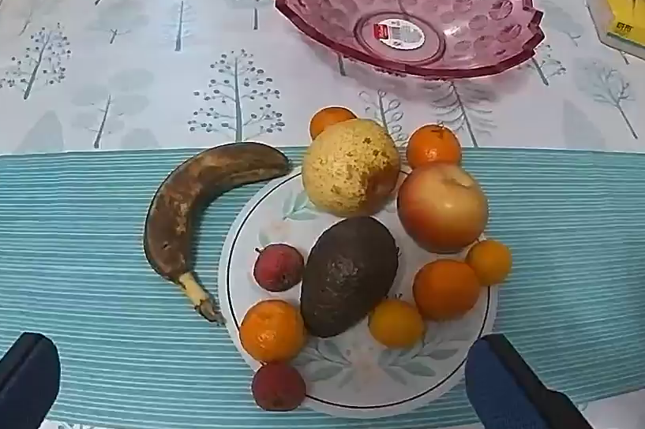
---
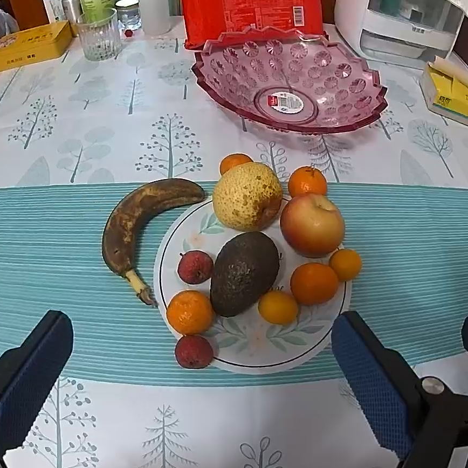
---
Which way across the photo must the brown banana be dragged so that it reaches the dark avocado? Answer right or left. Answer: Right.
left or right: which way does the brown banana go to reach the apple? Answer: Right.
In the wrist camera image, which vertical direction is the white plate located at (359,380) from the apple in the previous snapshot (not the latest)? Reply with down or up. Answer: Down.
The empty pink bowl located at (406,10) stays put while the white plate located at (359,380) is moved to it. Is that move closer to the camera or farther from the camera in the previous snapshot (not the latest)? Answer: Farther.
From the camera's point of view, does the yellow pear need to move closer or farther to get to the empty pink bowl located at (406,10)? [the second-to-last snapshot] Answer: Farther.
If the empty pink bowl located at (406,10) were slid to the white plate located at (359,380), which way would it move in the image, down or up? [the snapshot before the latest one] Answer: Down.
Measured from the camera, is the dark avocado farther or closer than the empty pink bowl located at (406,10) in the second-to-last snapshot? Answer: Closer.
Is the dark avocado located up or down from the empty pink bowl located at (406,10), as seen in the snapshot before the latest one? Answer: Down.
